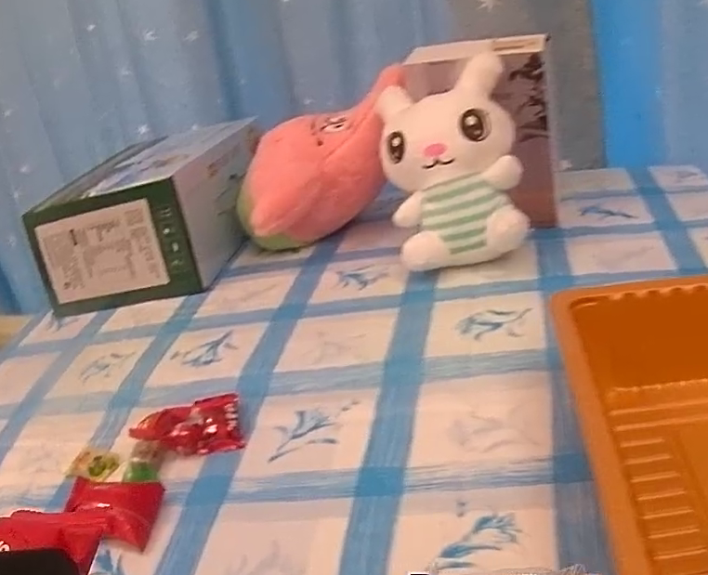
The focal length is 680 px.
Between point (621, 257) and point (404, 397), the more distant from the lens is point (621, 257).
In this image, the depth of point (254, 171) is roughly 766 mm.
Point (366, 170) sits 739 mm from the camera.
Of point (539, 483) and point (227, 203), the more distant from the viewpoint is point (227, 203).
